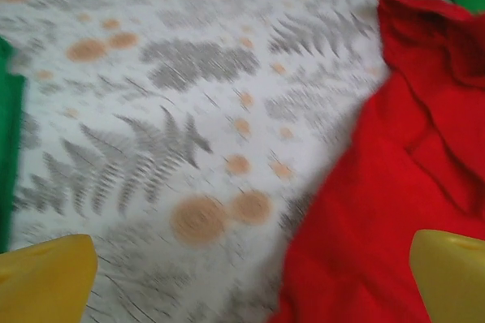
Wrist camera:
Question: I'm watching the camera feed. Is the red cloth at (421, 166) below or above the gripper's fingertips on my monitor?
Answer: In the photo, the red cloth at (421, 166) is above the gripper's fingertips.

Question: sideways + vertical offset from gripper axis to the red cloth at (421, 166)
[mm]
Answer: The gripper should go 141 millimetres to the right and 67 millimetres down.

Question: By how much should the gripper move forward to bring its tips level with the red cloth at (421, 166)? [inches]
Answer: Approx. 5.9 inches.

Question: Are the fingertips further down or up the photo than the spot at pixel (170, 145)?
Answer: In the photo, the fingertips appear further down.

